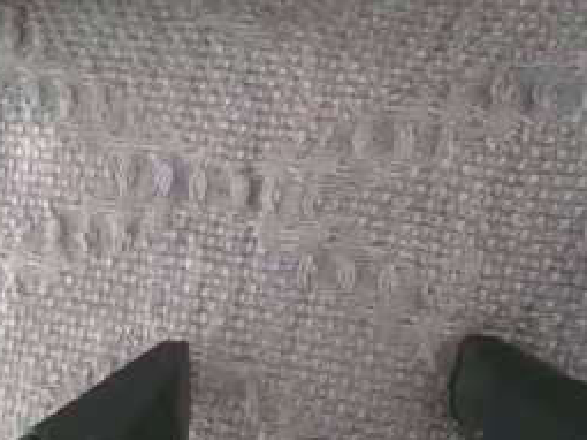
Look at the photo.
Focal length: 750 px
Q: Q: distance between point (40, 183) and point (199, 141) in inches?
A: 1.1 inches
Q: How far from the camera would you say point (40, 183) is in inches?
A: 4.8 inches
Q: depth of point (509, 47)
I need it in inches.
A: 4.2 inches
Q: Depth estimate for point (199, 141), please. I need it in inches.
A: 4.6 inches
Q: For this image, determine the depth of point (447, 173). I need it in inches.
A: 4.3 inches
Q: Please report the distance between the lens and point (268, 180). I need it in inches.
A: 4.5 inches
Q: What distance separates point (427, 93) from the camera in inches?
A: 4.3 inches
